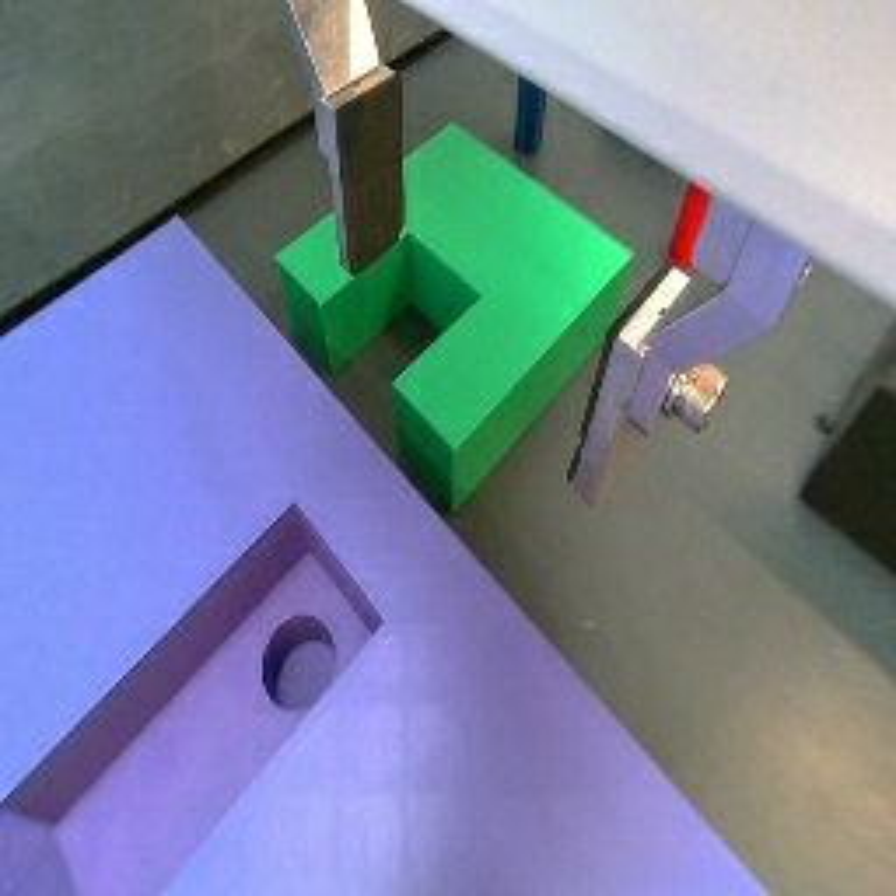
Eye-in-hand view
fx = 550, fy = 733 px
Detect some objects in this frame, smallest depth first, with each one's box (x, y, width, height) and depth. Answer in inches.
purple plastic block: [0, 220, 763, 676]; 4.6 in
green U-shaped block: [276, 126, 354, 385]; 8.1 in

